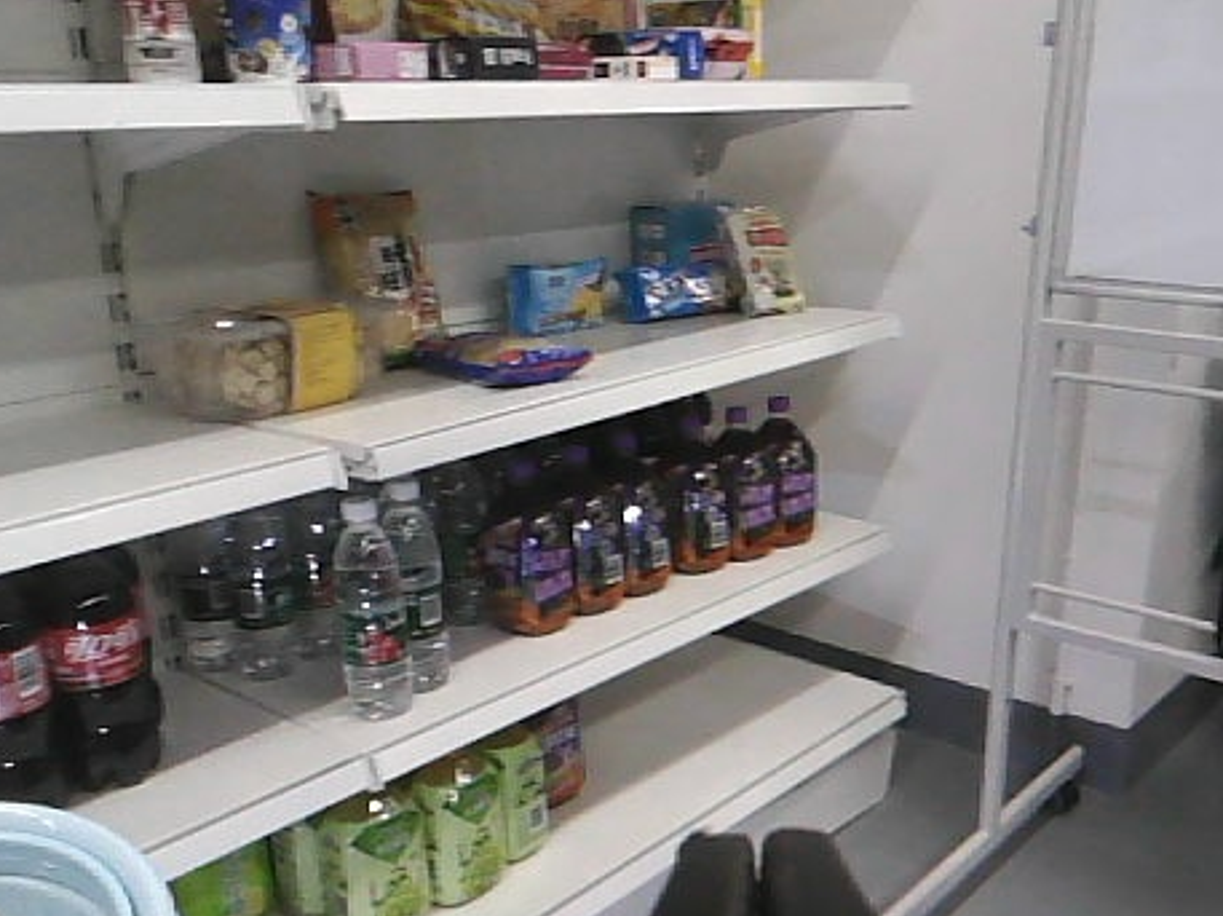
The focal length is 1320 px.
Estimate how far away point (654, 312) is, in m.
1.74
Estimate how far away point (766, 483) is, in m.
1.70
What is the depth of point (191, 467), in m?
1.09
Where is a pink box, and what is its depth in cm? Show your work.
Location: (341, 62)
Endpoints: (317, 61), (426, 61)
Size in the image = 426 - 317 = 109 px
Physical size ≈ 9.3 cm
Distance = focal length * physical size / size in the image = 1320 * 9.3 / 109 = 112.6 cm
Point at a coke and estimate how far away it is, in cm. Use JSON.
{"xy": [108, 708], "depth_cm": 114.9}
